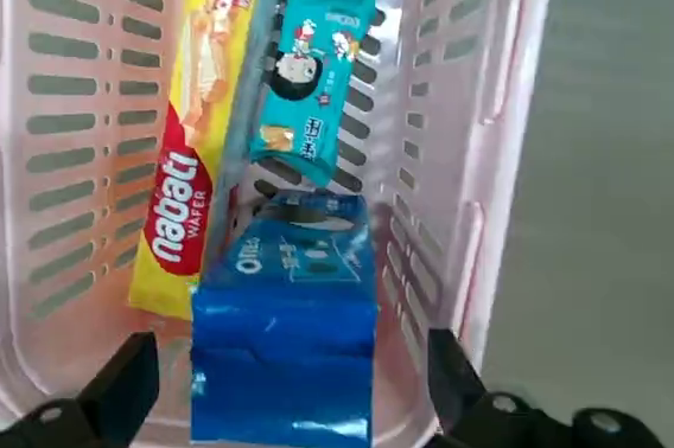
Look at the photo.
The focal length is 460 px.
**Question:** What is the current distance between the fingertips and the yellow wafer packet at (207, 172) in inches? A rough figure will do. Use a full sentence.
**Answer:** The yellow wafer packet at (207, 172) sits 4 inches from the gripper's fingertips.

**Question:** What is the current distance between the fingertips and the teal packet at (313, 82) in inches? A rough figure will do. Use a full sentence.
**Answer:** The teal packet at (313, 82) sits 6 inches from the gripper's fingertips.

**Question:** How far off is the blue packet at (283, 362) from whoever took this picture in inches? A rough figure will do. Use a full sentence.
**Answer:** The camera's distance to the blue packet at (283, 362) comes out to 6 inches.

